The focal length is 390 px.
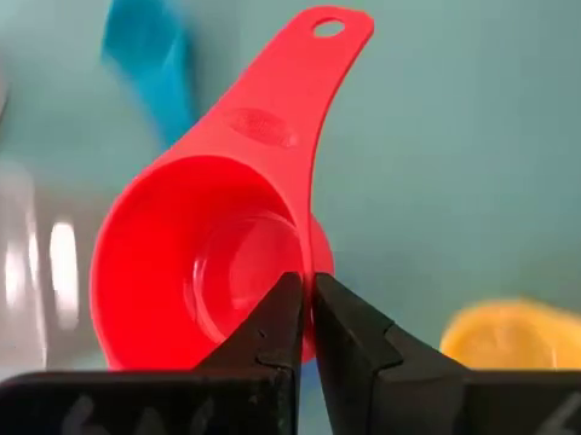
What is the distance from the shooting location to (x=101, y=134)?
307 millimetres

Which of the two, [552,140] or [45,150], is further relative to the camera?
[45,150]

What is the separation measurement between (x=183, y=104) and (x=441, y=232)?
0.604 ft

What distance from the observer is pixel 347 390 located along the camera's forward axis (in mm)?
71

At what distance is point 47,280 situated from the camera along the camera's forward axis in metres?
0.22

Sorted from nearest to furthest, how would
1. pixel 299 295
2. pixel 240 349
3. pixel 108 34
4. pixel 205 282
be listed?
pixel 240 349, pixel 299 295, pixel 205 282, pixel 108 34

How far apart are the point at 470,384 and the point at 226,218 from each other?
11.6 cm

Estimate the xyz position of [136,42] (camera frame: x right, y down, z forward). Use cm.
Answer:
(-11.2, -12.7, 27.9)

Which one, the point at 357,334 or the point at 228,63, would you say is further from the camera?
the point at 228,63

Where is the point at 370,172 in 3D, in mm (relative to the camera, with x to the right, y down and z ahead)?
(50, -28, 248)

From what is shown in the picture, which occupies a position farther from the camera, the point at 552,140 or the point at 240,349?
the point at 552,140

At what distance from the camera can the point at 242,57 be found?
0.27 m

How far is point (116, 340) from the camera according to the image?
11.6 cm

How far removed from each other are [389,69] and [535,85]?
0.264 feet

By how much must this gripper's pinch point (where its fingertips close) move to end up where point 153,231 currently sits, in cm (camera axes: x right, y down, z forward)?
(-5.1, -1.6, 2.0)

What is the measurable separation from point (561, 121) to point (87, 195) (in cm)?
29.7

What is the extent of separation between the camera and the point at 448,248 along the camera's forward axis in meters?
0.23

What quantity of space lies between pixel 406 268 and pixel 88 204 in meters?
0.22

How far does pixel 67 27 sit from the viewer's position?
319 millimetres

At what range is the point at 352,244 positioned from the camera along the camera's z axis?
25.0cm

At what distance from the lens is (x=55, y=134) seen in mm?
320

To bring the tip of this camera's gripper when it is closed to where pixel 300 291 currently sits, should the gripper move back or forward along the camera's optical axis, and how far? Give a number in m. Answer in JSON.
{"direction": "back", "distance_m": 0.018}

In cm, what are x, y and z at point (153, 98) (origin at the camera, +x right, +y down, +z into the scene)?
(-9.5, -8.2, 26.6)

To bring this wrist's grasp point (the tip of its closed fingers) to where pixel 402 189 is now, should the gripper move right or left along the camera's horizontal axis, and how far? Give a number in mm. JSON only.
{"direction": "right", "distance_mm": 63}

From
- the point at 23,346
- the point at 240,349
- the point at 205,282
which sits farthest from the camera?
the point at 23,346

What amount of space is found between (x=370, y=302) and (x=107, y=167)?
22.5cm

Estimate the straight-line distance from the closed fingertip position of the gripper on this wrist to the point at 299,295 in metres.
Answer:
0.02
